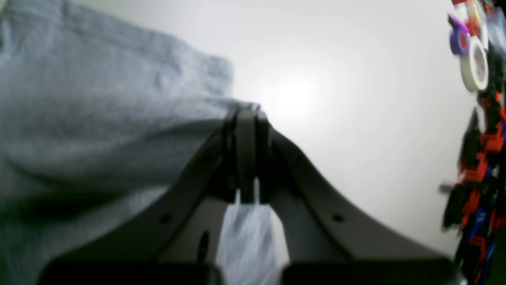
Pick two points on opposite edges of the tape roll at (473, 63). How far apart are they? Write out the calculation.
Physical span ≈ 10.5 cm
Opposite edges: (469, 40), (478, 89)
Apparent span = √((478 − 469)² + (89 − 40)²) = 50 px
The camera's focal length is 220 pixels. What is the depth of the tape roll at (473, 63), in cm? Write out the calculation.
Depth = focal length × physical span ÷ apparent span = 220 × 10.5 ÷ 50 = 46.2 cm
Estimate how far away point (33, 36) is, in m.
0.138
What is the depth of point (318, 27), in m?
0.267
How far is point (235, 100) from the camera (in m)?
0.205
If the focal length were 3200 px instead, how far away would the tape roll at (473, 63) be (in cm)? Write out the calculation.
Depth = focal length × physical span ÷ apparent span = 3200 × 10.5 ÷ 50 = 672.0 cm
